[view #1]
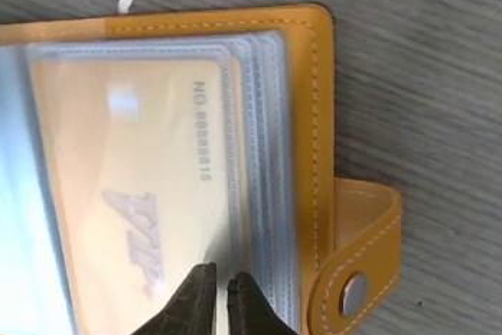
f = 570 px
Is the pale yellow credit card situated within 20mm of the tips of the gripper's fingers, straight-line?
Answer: No
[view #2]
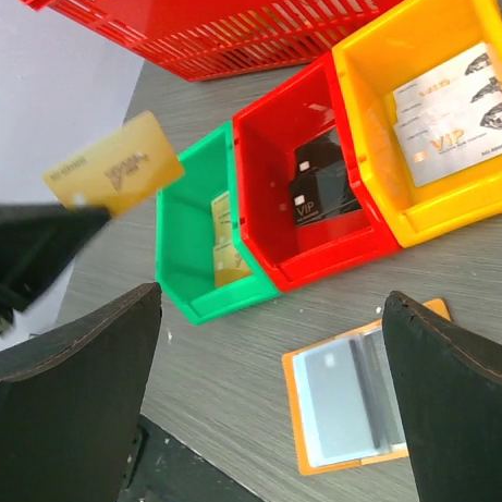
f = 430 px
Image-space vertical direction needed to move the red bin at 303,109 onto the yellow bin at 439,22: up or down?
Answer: Up
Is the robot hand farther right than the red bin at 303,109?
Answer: No
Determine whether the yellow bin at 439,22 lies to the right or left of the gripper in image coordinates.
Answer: Right
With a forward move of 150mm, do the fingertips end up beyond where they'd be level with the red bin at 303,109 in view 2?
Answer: No
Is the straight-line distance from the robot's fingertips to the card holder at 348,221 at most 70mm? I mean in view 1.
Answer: Yes
